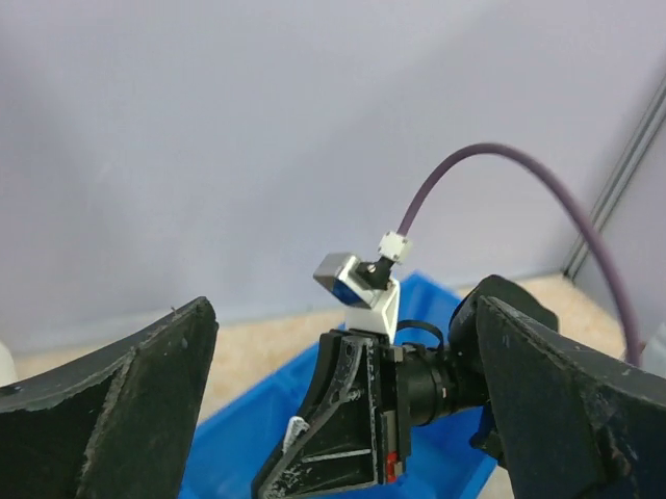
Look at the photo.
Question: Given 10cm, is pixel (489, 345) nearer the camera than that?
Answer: No

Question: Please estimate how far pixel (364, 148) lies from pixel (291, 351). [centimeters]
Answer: 32.3cm

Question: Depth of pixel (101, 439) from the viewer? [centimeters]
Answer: 8.1cm

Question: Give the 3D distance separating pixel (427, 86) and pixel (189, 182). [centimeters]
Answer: 35.8cm

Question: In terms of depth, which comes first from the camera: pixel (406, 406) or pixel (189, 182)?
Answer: Pixel (406, 406)

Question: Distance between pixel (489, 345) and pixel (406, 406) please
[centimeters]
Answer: 19.6cm

